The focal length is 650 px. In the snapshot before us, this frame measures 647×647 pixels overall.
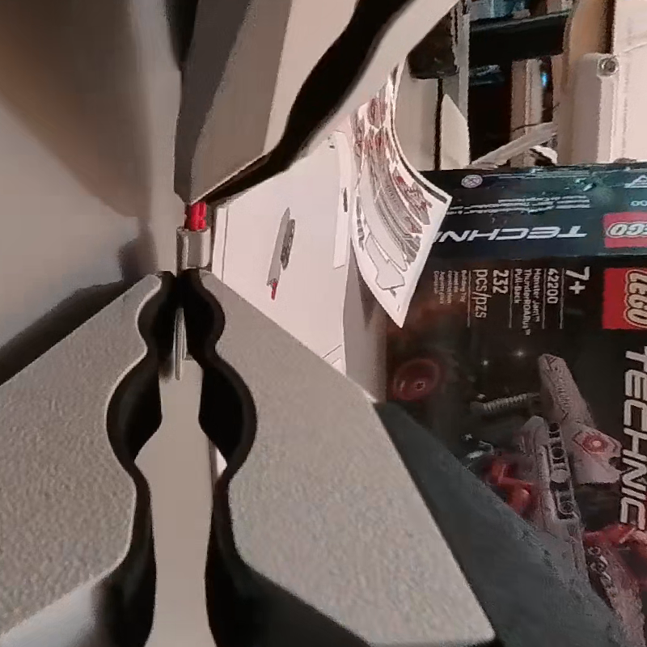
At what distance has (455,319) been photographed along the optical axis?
374 millimetres

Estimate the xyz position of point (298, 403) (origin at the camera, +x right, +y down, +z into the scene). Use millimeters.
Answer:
(-5, 12, 95)

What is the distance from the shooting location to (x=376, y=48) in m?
0.125

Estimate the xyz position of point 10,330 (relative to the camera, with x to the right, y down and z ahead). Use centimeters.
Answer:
(-5.6, 0.1, 10.6)

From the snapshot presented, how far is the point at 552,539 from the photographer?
367 mm

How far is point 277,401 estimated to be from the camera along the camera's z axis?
0.095 metres

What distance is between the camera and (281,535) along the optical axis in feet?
0.246

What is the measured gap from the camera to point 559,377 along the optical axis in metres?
0.361

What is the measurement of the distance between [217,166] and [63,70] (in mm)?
35

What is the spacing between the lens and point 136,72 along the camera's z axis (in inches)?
5.62

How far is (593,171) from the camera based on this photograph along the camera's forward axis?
41.3cm

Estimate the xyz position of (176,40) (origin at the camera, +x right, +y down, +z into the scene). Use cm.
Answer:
(-3.8, -7.1, 16.0)

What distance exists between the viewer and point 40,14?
0.113 meters
